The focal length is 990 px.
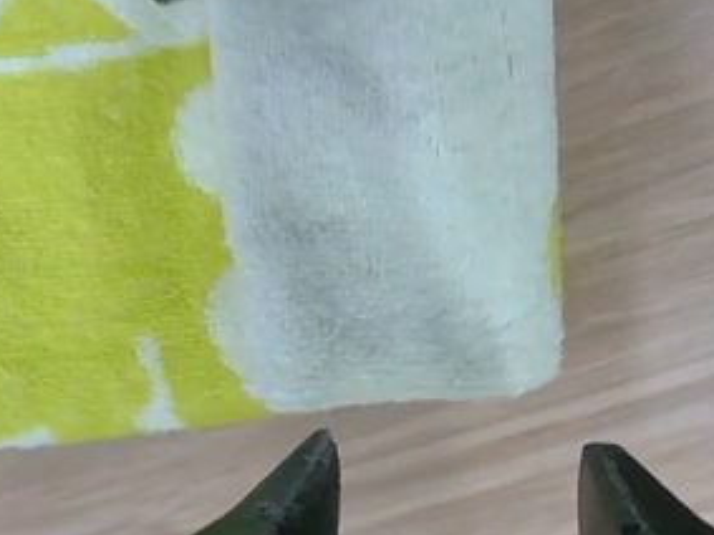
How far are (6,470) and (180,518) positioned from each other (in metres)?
0.04

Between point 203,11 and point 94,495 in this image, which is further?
point 94,495

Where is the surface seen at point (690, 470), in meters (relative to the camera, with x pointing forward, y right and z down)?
(0.209, 0.073, 0.045)

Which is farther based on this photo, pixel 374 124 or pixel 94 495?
pixel 94 495

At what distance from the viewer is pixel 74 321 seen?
20.4 centimetres

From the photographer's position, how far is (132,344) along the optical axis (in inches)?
8.04

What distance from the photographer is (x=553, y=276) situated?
0.612 feet

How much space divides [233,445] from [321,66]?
0.294ft

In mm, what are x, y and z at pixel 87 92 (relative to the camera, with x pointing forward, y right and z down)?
(196, -50, -32)

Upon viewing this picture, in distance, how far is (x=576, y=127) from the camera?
198 mm

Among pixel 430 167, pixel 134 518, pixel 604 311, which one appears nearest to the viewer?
pixel 430 167

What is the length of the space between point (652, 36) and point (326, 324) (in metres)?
0.09

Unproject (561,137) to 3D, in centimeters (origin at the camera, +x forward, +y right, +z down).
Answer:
(19.9, 4.1, -2.6)

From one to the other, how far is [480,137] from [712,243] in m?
0.06

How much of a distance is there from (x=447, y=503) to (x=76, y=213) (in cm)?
9.9

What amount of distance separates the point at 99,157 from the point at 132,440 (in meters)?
0.07

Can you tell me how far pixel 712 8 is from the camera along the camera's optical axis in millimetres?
188

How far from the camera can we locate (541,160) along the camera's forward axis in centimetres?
18.2

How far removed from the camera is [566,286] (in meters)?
0.20

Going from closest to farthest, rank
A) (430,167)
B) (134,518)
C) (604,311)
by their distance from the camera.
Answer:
(430,167) < (604,311) < (134,518)

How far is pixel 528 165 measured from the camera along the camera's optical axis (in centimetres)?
18.2

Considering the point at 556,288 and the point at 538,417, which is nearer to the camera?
the point at 556,288

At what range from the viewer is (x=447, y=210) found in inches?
7.21
